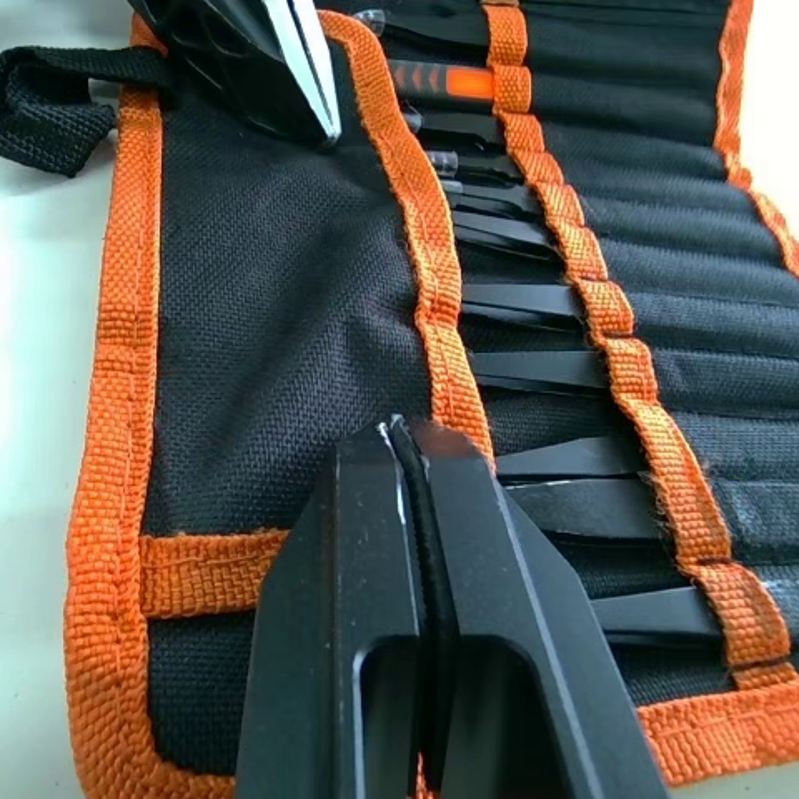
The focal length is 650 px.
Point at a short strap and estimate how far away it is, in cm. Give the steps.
Location: (45, 104)
Endpoints: (68, 177), (70, 49)
Apparent span = √((70 − 68)² + (177 − 49)²) = 128 px
Physical span ≈ 2.7 cm
Depth = focal length × physical span / apparent span = 650 × 2.7 / 128 = 13.7 cm
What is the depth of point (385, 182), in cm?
14.2
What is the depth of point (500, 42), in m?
0.174
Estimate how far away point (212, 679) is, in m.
0.082
